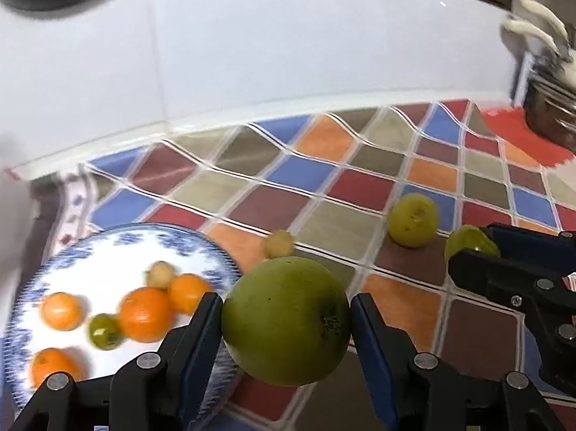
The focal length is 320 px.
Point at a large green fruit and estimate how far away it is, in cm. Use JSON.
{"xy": [285, 321], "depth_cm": 9.4}
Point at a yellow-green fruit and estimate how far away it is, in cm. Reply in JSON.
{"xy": [414, 218], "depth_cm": 25.9}
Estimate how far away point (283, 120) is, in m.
0.410
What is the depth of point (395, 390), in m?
0.068
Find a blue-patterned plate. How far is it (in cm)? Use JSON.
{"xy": [105, 265], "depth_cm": 26.1}
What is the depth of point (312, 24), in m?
0.366
